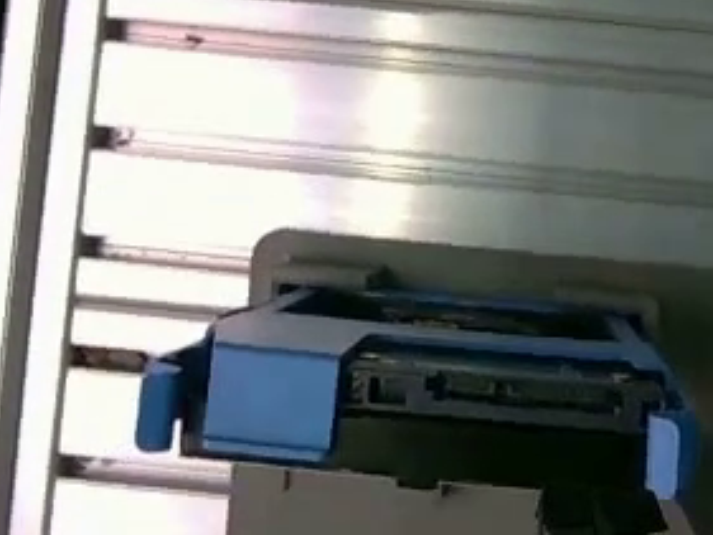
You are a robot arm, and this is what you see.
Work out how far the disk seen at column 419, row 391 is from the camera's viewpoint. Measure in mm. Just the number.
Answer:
214
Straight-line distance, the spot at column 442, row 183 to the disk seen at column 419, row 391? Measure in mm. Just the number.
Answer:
163
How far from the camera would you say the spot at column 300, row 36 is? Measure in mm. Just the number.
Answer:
374
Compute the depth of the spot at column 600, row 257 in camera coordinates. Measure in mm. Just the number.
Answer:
357
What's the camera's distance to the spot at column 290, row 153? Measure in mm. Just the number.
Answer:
377
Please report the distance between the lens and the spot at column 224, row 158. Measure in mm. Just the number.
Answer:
381
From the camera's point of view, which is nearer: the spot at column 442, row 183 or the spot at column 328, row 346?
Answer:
spot at column 328, row 346
